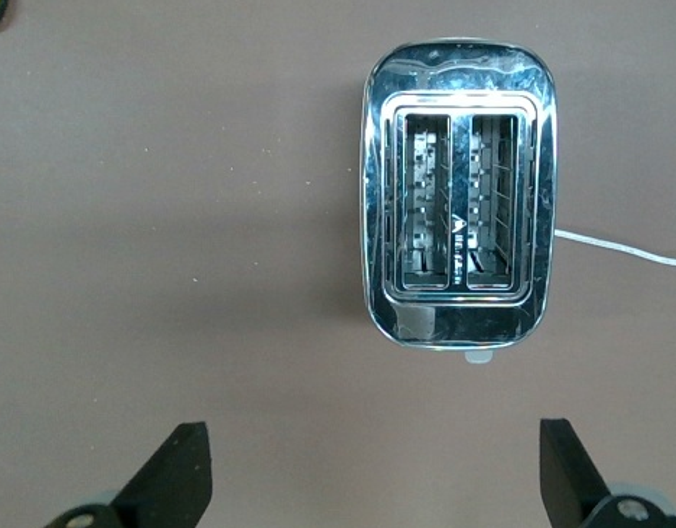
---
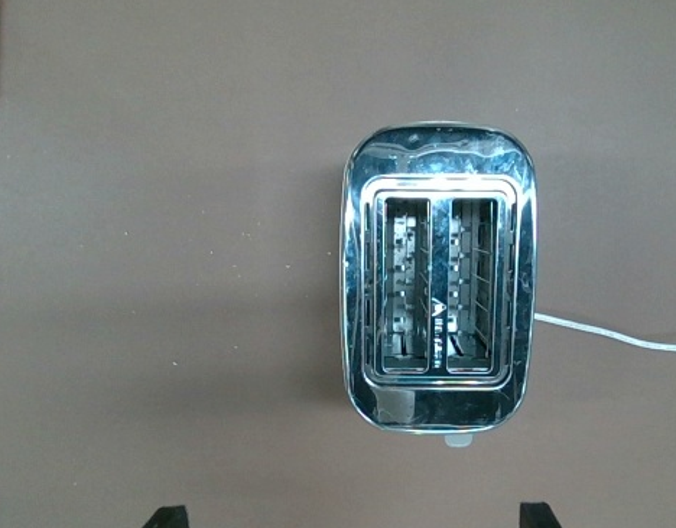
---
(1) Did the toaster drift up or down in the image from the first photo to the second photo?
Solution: down
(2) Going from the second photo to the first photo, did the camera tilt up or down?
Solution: down
